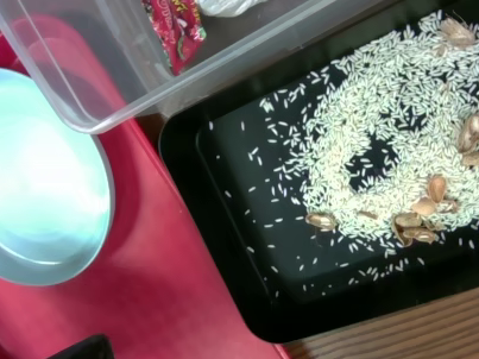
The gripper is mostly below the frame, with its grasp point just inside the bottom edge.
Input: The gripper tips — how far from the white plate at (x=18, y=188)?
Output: approx. 35 centimetres
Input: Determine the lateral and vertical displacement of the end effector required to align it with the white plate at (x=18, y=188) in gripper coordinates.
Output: left by 25 centimetres; down by 5 centimetres
